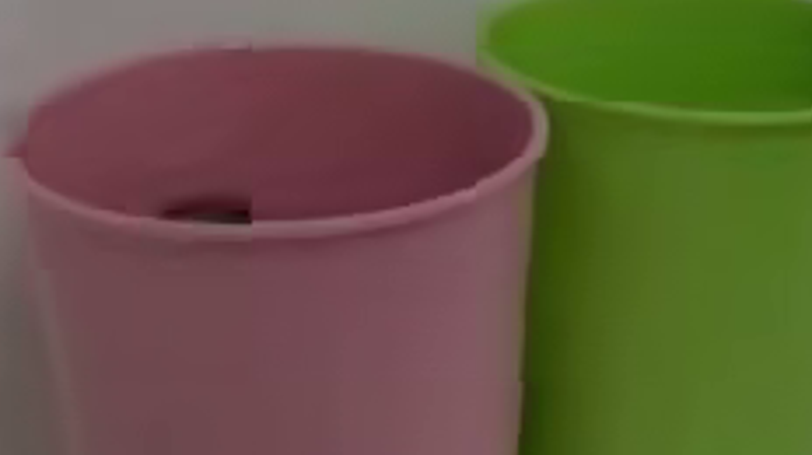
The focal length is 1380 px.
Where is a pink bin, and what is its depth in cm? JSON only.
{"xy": [288, 355], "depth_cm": 37.1}
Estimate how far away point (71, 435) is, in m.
0.420
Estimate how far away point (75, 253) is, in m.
0.369
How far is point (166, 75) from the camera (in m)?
0.472
